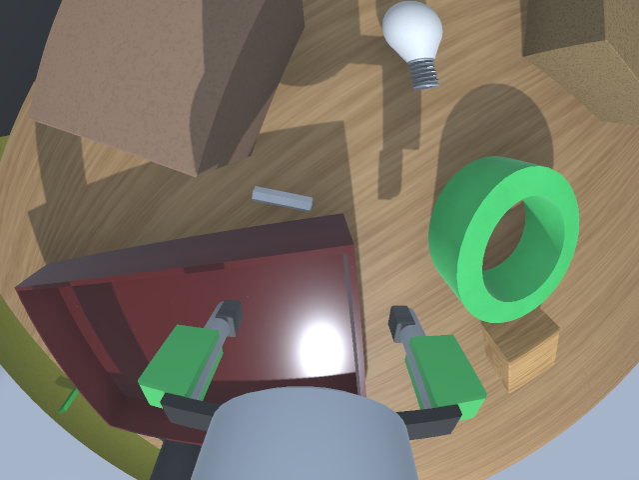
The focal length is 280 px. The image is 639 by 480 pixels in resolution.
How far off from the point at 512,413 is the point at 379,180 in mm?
432

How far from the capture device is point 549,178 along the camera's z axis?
128 mm

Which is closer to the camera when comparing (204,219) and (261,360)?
(204,219)

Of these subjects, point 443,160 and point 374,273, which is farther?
point 374,273

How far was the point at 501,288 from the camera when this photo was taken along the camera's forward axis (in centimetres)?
17.7

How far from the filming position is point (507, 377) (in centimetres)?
18.6

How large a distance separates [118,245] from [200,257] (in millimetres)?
110

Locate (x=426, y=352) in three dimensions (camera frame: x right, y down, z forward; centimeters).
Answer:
(4.7, 4.9, 10.9)

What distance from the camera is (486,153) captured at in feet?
0.56

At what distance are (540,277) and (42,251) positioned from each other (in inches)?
18.19

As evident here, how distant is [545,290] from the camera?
0.519ft

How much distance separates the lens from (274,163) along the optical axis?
172 millimetres

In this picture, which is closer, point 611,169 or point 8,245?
point 611,169

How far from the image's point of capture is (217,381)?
9.61 inches

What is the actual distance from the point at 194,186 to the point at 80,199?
0.12 m

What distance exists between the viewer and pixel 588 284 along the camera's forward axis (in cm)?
21.8

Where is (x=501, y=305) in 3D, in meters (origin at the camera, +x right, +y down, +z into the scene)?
(0.126, 0.045, 0.160)
